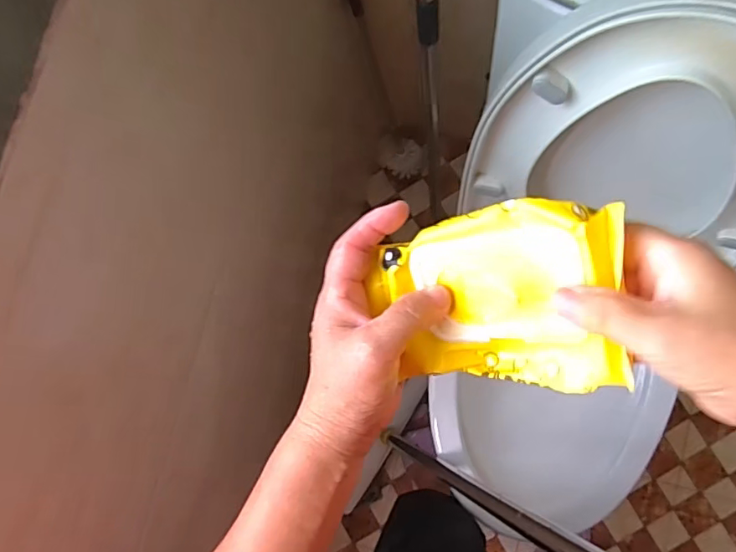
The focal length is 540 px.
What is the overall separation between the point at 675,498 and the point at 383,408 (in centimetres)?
107.7

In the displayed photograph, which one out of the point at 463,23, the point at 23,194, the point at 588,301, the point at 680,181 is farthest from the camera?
the point at 463,23

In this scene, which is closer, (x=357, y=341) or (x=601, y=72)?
(x=357, y=341)

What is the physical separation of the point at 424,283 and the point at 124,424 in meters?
0.40

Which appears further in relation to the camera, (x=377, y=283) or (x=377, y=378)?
(x=377, y=283)

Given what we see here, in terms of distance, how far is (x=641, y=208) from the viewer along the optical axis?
61.2 cm

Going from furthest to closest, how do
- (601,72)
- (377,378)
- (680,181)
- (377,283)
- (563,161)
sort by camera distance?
1. (563,161)
2. (680,181)
3. (601,72)
4. (377,283)
5. (377,378)

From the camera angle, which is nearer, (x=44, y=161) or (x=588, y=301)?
(x=588, y=301)

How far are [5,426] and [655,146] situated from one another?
666mm

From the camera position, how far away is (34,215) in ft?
1.40

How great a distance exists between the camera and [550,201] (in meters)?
0.27

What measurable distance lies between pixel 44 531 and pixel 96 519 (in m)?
0.07

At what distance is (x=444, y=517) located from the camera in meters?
0.77

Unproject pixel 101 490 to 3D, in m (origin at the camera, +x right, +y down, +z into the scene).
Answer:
(-0.264, 0.217, 0.561)

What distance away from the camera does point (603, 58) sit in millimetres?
475

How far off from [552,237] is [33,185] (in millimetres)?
370

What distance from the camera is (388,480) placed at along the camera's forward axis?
3.843 feet

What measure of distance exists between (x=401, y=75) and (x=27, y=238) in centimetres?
77.2

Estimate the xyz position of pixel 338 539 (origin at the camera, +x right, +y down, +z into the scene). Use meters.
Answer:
(-0.059, 0.572, 1.152)

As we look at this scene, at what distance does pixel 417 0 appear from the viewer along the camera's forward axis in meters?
0.65

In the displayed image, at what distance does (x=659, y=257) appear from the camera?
24.1cm

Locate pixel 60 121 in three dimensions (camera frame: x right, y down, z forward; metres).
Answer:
(-0.226, -0.114, 0.437)

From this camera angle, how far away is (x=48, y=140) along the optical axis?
0.43m
